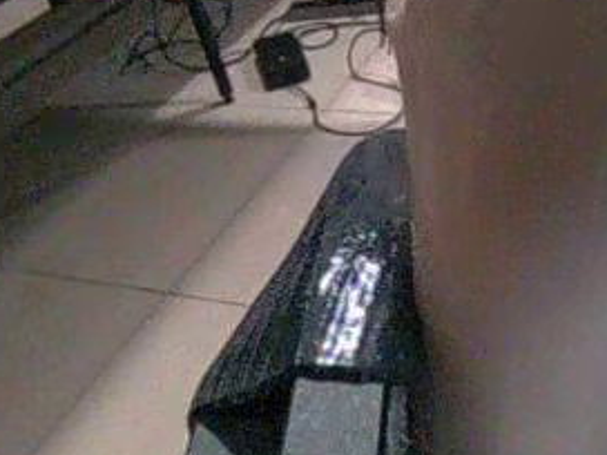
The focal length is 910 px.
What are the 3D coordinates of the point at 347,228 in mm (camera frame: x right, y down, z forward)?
(4, 0, 72)

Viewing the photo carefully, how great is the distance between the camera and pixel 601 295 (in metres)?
0.057

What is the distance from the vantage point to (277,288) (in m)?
0.077

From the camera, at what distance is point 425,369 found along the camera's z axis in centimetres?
6.7

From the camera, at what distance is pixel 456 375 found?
0.067 metres

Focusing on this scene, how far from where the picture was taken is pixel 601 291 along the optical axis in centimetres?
5.7

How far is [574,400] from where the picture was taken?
0.211 feet

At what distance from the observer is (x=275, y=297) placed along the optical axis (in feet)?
0.240

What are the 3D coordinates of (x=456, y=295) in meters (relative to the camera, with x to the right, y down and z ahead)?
(0.010, 0.005, 0.062)

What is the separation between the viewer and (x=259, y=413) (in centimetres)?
6.3

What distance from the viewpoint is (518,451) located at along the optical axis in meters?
0.069
